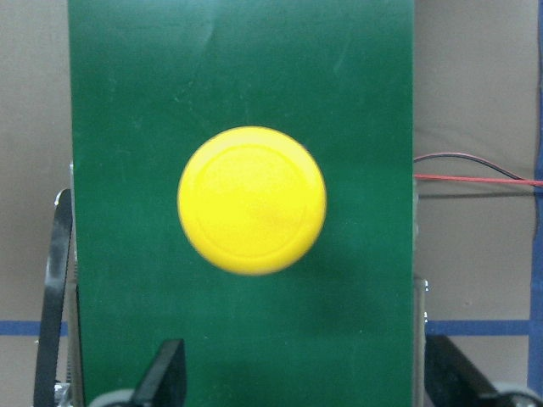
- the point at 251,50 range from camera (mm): 169
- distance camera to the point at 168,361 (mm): 127
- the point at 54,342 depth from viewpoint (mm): 189
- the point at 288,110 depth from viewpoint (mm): 170
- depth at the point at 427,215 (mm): 241
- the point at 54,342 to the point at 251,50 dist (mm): 165
